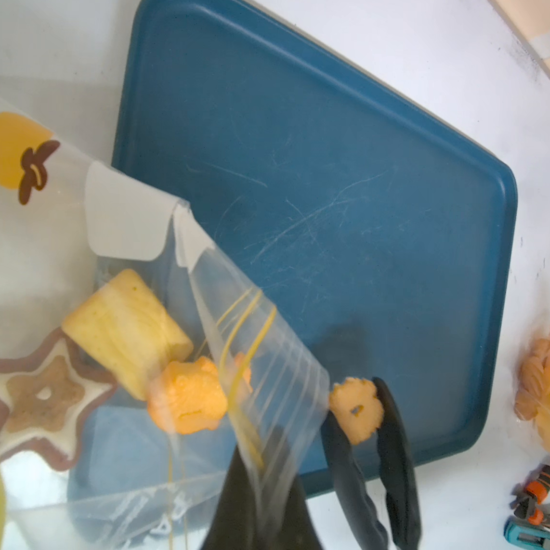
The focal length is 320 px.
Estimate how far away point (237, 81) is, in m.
0.179
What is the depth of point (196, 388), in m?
0.149
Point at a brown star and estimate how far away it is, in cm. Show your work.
Location: (41, 392)
Edges: (28, 356), (75, 463)
Apparent span = √((75 - 28)² + (463 - 356)²) = 117 px
Physical span ≈ 5.4 cm
Depth = focal length · physical span / apparent span = 320 · 5.4 / 117 = 14.8 cm
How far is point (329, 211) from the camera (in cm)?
21.7
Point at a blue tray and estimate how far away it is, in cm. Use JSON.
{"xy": [356, 205], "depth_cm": 22.9}
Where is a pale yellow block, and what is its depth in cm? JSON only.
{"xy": [118, 334], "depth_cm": 14.2}
